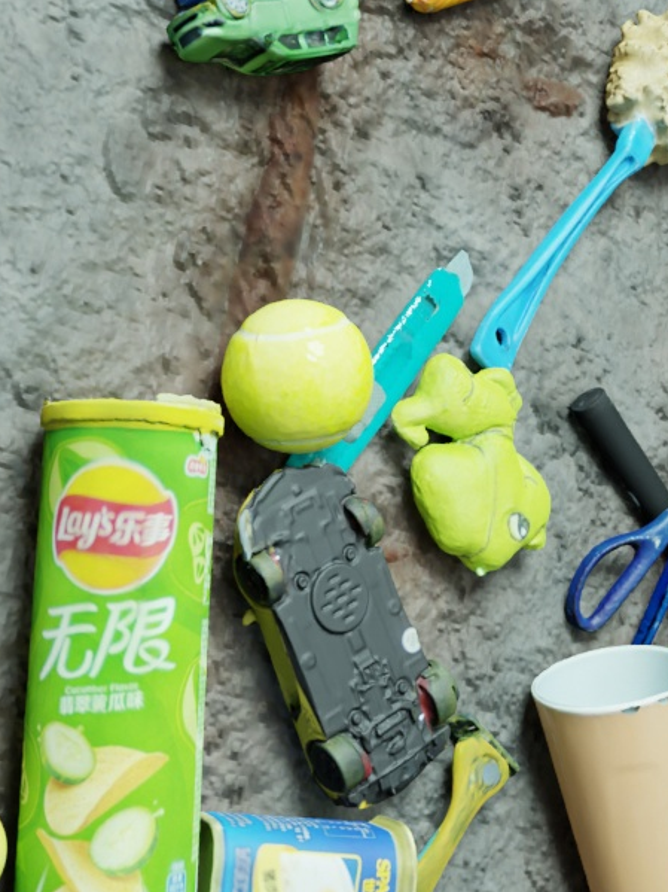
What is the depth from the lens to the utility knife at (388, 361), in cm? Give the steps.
Edges: (465, 250), (299, 467)
True span parallel to the image plane ≈ 12.7 cm
Apparent span = √((465 − 299)² + (467 − 250)²) = 273 px
Focal length ≈ 1370 px
Depth = focal length × true span ÷ apparent span = 1370 × 12.7 ÷ 273 = 63.7 cm
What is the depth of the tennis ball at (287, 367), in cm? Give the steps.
Edges: (297, 299), (297, 454)
True span parallel to the image plane ≈ 6.6 cm
Apparent span = 454 − 299 = 155 px
Depth = focal length × true span ÷ apparent span = 1370 × 6.6 ÷ 155 = 58.3 cm
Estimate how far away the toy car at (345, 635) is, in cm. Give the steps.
Edges: (279, 467), (406, 788)
True span parallel to the image plane ≈ 14.9 cm
Apparent span = √((406 − 279)² + (788 − 467)²) = 345 px
Depth = focal length × true span ÷ apparent span = 1370 × 14.9 ÷ 345 = 59.2 cm
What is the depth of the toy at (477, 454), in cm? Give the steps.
Edges: (437, 354), (499, 569)
True span parallel to the image plane ≈ 10.6 cm
Apparent span = √((499 − 437)² + (569 − 354)²) = 224 px
Depth = focal length × true span ÷ apparent span = 1370 × 10.6 ÷ 224 = 64.8 cm
